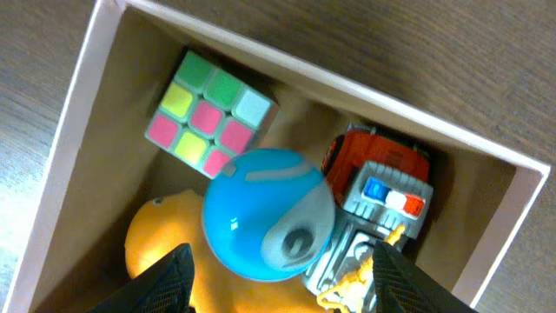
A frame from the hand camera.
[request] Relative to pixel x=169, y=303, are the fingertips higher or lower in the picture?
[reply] higher
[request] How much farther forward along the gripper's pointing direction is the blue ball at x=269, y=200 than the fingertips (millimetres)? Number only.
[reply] 28
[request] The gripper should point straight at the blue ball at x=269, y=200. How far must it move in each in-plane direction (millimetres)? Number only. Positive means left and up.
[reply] 2, 5
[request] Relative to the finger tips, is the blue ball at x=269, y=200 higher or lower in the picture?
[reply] higher
